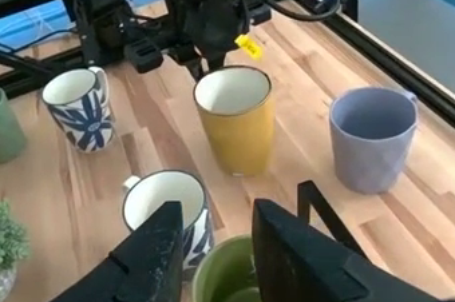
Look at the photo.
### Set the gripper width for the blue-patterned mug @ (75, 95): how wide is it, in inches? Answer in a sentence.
Measured across, the blue-patterned mug @ (75, 95) comes to 3.3 in.

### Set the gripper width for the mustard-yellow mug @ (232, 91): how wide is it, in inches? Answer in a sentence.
Measured across, the mustard-yellow mug @ (232, 91) comes to 3.3 in.

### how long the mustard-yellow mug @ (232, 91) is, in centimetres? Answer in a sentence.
In real life, the mustard-yellow mug @ (232, 91) is about 14.1 cm long.

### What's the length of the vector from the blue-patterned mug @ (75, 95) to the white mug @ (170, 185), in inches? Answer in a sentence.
The white mug @ (170, 185) lies at a distance from the blue-patterned mug @ (75, 95) of about 10.3 in.

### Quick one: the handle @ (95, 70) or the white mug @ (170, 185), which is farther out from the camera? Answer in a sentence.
From the camera's viewpoint, the farther of the white mug @ (170, 185) and the handle @ (95, 70) is the handle.

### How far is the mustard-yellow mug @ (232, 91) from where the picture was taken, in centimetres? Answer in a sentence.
The distance between the lens and the mustard-yellow mug @ (232, 91) is 56.0 cm.

